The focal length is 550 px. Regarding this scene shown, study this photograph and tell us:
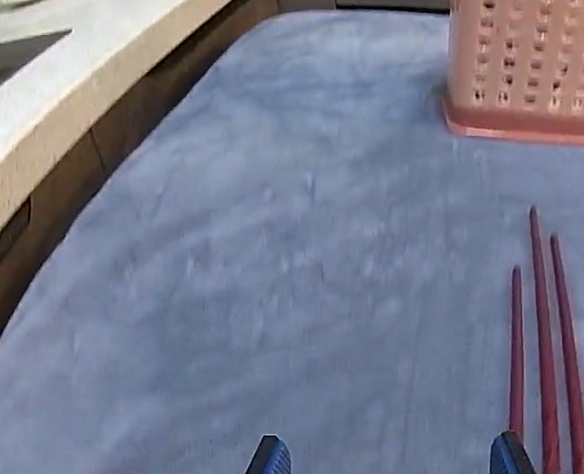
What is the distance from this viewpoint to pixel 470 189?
1.121 feet

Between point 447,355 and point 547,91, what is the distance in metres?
0.219

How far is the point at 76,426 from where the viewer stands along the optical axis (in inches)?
9.69

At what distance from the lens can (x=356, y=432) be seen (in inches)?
8.99

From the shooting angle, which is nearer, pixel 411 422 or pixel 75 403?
pixel 411 422

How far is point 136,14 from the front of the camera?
1.775 ft

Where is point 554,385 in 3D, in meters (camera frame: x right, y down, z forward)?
(0.121, 0.068, 0.229)

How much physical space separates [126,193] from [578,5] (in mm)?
332

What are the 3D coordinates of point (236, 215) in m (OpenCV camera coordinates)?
(-0.035, -0.014, 0.349)

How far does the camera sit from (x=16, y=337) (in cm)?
29.5

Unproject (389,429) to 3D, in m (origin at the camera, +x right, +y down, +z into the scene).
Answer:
(0.041, 0.083, 0.227)

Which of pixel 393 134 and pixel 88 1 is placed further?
pixel 88 1

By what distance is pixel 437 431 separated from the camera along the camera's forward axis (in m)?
0.223

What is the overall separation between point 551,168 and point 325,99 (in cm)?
19.1

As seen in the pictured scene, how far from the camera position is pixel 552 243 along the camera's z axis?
0.297 m

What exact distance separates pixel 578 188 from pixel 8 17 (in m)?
0.764

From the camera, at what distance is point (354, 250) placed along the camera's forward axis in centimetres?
31.2

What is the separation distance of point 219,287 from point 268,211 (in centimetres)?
6.6

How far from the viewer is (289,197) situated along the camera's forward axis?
1.166 ft

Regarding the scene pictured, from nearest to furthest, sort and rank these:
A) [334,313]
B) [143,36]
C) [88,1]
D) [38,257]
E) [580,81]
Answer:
[334,313] → [580,81] → [38,257] → [143,36] → [88,1]

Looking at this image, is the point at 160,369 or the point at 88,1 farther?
the point at 88,1

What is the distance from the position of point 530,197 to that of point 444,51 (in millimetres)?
236

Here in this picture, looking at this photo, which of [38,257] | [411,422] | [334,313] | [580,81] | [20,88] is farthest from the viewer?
[20,88]
